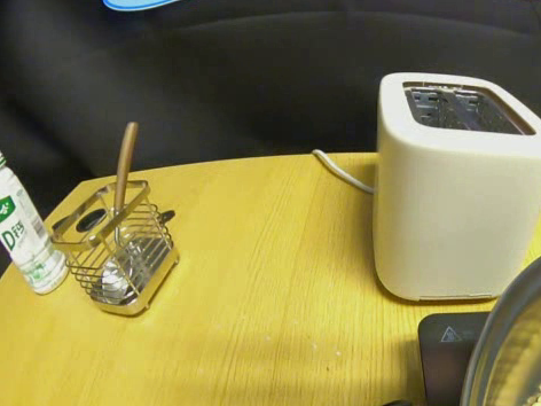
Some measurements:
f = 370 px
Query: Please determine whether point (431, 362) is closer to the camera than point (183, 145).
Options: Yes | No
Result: Yes
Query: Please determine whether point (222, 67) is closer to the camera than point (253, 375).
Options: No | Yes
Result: No
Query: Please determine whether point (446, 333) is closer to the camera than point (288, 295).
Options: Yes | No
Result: Yes
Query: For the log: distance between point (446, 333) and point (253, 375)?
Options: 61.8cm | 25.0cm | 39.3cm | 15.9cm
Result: 15.9cm
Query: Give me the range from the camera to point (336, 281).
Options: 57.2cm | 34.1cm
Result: 34.1cm
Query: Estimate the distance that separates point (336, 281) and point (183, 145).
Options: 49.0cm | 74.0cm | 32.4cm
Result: 49.0cm
